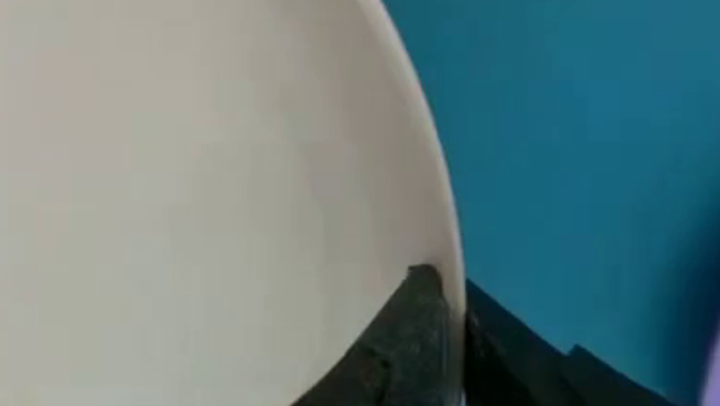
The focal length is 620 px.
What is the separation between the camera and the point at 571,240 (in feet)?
0.617

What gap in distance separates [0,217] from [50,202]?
0.016 metres

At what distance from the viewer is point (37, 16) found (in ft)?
0.466

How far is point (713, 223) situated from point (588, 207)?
3.8 cm

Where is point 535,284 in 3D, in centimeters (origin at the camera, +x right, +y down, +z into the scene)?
(5.5, 2.5, 19.3)

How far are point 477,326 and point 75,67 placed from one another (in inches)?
4.44

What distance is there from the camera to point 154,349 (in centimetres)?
15.9

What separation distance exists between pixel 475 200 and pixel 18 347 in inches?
5.27

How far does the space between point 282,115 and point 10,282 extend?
92mm

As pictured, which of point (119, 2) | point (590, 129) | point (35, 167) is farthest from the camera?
point (590, 129)

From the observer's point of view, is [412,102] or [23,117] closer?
[412,102]

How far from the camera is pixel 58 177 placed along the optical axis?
15.5 centimetres

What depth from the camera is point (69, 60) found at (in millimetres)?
144

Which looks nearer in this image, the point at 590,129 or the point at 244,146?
the point at 244,146

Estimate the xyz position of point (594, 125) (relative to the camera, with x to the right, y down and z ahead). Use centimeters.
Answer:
(6.9, -2.3, 18.0)

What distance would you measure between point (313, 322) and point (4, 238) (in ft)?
0.284

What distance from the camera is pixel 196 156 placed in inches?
5.62

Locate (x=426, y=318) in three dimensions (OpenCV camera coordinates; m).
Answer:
(0.009, 0.016, 0.085)

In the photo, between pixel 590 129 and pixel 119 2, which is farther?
pixel 590 129

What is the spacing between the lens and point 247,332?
149mm

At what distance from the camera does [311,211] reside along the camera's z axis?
0.443 ft

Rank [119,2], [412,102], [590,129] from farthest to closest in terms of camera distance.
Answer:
[590,129], [119,2], [412,102]

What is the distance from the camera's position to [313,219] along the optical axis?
0.135 m
